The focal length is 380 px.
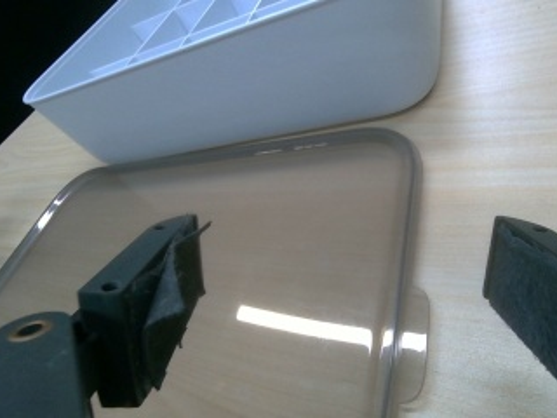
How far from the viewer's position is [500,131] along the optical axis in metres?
0.185

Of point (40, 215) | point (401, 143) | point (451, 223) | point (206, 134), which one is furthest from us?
point (40, 215)

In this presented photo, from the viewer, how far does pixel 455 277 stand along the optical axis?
15.3cm

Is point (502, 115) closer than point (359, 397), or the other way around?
point (359, 397)

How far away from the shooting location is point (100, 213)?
1.019 feet

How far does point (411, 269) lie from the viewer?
0.540ft

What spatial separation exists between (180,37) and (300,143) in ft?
0.623

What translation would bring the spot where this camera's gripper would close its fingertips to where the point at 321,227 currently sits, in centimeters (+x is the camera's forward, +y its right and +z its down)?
(9.0, 0.6, 0.3)

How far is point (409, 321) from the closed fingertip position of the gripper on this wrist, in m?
0.067

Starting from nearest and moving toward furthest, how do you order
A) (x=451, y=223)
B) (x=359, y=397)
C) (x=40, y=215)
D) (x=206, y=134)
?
(x=359, y=397) < (x=451, y=223) < (x=206, y=134) < (x=40, y=215)

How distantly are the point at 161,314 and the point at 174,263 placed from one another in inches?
0.45

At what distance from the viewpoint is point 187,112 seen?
0.272 metres

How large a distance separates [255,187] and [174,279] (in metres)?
0.169

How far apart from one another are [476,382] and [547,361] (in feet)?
0.212

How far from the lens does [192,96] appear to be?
10.12 inches

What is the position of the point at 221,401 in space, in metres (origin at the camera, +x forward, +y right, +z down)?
(0.168, -0.025, 0.084)

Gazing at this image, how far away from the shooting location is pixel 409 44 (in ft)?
0.626

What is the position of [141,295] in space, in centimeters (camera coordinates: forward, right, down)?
(7.1, -2.5, 1.6)

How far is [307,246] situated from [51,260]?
0.213 metres

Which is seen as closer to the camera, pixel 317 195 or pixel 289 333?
pixel 289 333

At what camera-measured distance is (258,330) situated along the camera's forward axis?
0.595ft

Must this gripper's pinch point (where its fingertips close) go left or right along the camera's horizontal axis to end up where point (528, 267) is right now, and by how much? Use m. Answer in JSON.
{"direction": "right", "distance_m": 0.036}

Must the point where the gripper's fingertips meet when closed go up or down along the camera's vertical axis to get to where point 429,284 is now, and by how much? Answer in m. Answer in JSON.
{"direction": "down", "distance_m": 0.026}

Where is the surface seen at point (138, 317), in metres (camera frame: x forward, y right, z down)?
(0.070, -0.025, 0.019)

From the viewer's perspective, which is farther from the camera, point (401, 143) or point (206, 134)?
point (206, 134)

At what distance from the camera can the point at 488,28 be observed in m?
0.236

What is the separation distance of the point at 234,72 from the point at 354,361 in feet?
0.569
